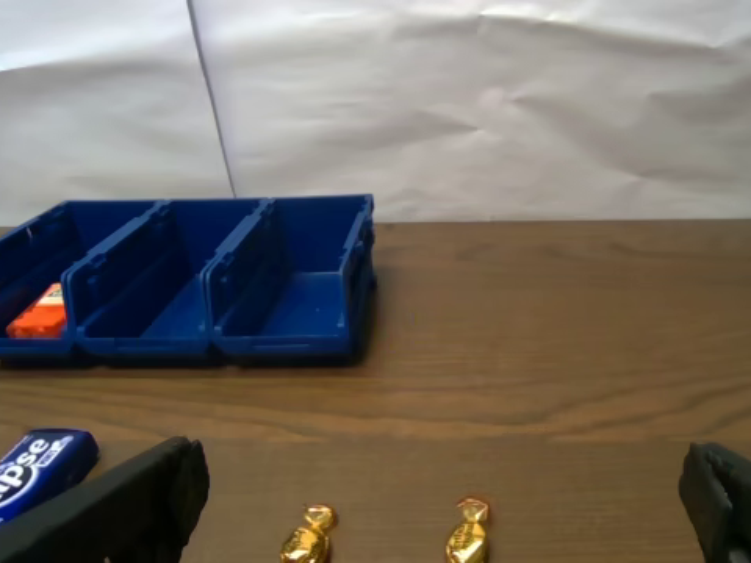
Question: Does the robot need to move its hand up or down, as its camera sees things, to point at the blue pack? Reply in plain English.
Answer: In the gripper's camera frame, the direction toward the blue pack is down.

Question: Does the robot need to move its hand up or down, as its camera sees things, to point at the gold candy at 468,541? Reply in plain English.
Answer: In the gripper's camera frame, the direction toward the gold candy at 468,541 is down.

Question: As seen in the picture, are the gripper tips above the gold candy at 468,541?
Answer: Yes.

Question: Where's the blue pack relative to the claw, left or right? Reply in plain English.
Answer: The lateral correction needed for the blue pack is to the left.

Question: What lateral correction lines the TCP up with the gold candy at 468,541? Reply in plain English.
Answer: Relative to the jaws, the side-to-side position of the gold candy at 468,541 is 0.8 centimeters to the right.

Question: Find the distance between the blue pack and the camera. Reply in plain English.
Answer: From the look of it, the blue pack is 28.4 centimeters from the camera.

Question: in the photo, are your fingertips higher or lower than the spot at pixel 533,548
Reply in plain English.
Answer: The fingertips are higher in the photo.

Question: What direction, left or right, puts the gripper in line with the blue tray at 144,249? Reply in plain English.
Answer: To center on the blue tray at 144,249, the arm must translate left.

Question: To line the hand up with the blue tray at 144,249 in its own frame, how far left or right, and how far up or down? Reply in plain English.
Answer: To line the gripper up with the blue tray at 144,249 in its own frame, it should move 26.6 centimeters to the left and 10.5 centimeters down.

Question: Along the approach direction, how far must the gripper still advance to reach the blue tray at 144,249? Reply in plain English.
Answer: Ignoring sideways offset, the blue tray at 144,249 is ahead of the fingertips along the gripper's pointing direction by 32.0 centimeters.

